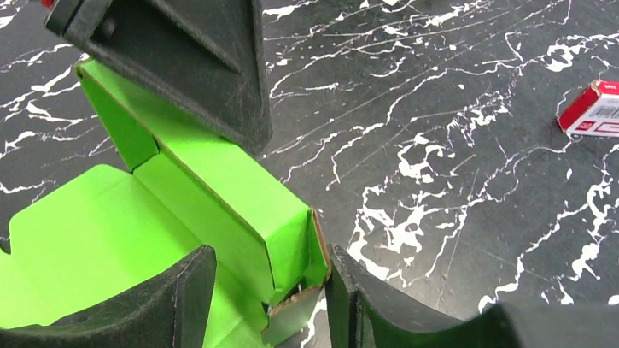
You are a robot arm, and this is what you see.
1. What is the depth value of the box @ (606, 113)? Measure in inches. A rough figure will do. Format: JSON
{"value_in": 10}
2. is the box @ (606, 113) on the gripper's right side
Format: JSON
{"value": true}
